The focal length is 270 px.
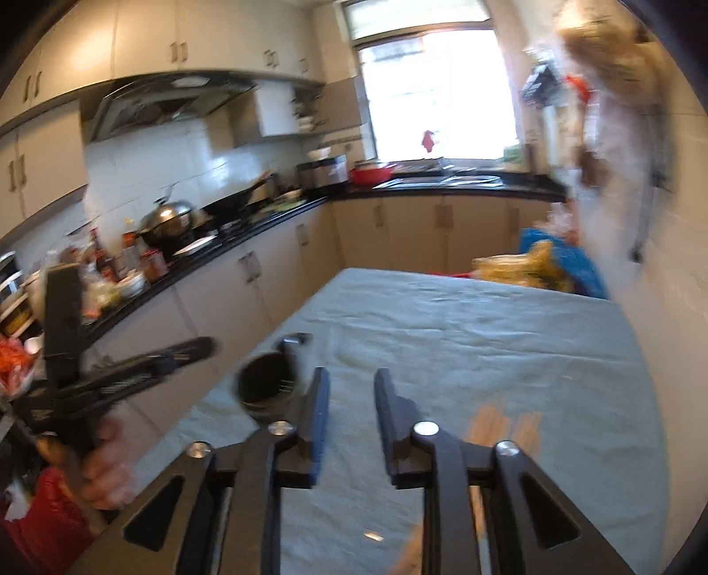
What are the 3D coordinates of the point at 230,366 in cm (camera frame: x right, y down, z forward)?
(-54.5, 27.7, 114.6)

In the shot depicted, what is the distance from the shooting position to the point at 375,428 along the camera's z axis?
30.2cm

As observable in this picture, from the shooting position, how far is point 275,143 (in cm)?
182.2

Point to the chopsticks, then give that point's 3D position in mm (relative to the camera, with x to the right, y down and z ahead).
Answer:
(505, 420), at (189, 139, 268)

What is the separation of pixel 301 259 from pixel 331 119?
1.298 metres

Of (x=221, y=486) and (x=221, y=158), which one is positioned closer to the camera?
(x=221, y=486)

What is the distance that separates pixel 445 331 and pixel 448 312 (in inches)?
2.21

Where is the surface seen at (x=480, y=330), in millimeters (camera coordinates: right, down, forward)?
(220, 42, 417)

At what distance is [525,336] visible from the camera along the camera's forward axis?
37.9 cm

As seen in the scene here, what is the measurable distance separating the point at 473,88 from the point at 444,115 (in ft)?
1.104

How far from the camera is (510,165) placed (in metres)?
1.449

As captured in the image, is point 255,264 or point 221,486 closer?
point 221,486

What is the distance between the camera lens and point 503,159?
1.460 meters

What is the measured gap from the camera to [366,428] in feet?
1.001

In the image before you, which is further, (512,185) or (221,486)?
(512,185)

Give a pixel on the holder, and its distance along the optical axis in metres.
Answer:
[268,389], 0.310 metres

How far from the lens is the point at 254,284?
1225mm

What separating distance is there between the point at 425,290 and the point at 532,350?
260mm

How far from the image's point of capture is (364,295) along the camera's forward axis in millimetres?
577
